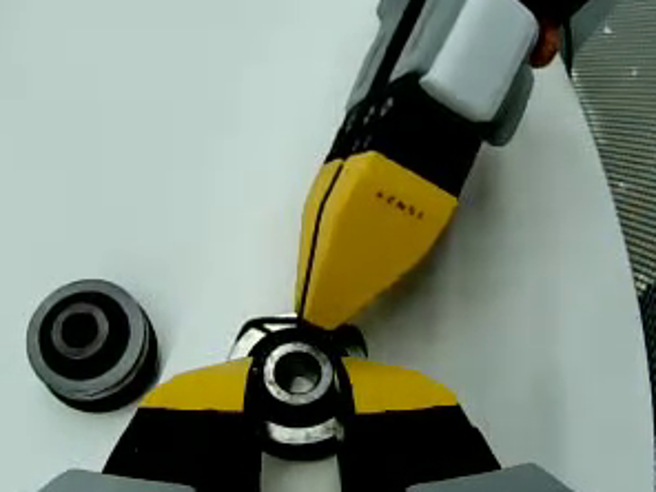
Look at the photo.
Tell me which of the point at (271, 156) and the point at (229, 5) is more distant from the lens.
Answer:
Looks like the point at (229, 5).
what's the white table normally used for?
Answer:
putting things on or working at
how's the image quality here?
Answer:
it's a bit soft and low-res, but the main objects are easy to make out.
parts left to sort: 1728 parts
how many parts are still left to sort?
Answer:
there are 1728 parts left to sort.
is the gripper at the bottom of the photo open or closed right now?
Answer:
it's closed around a round black and silver part.
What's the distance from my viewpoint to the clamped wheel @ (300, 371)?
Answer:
Somewhere near 0.142 meters.
